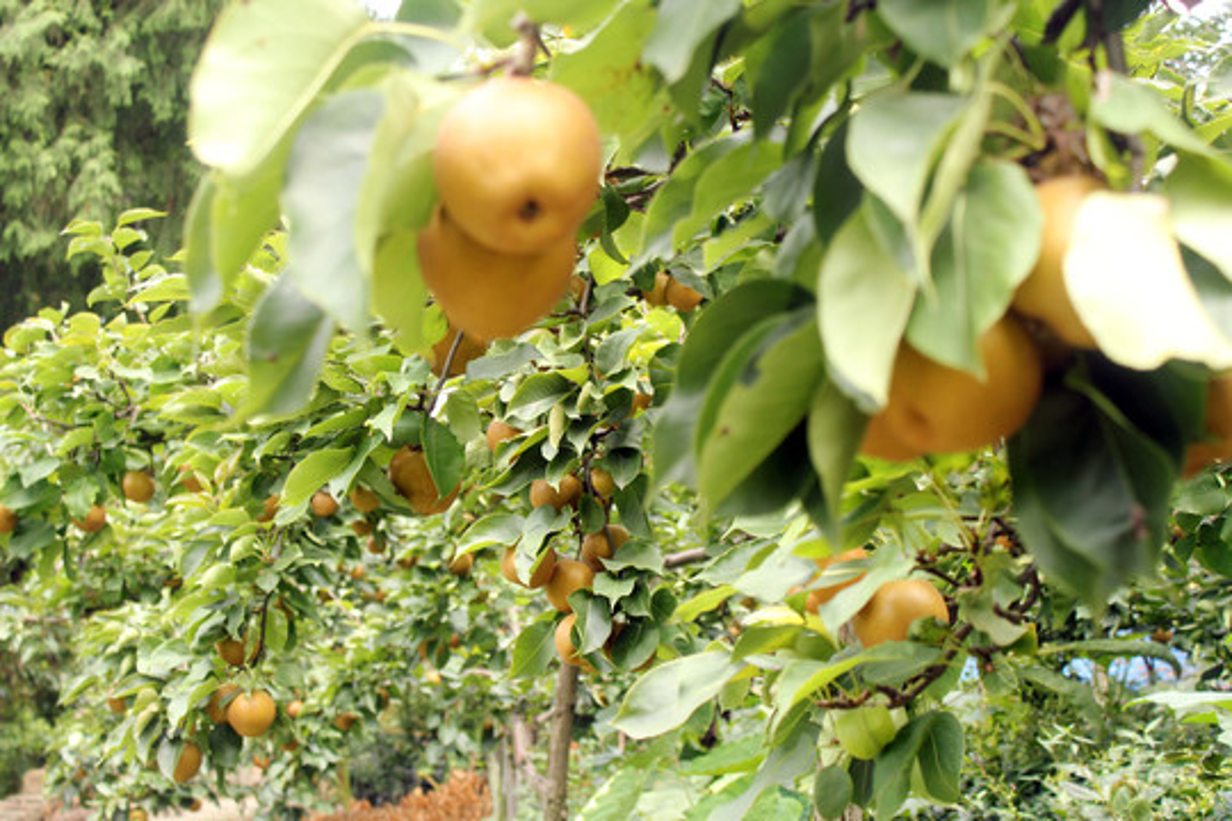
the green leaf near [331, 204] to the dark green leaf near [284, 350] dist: 0.103 m.
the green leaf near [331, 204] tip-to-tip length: 0.107 m.
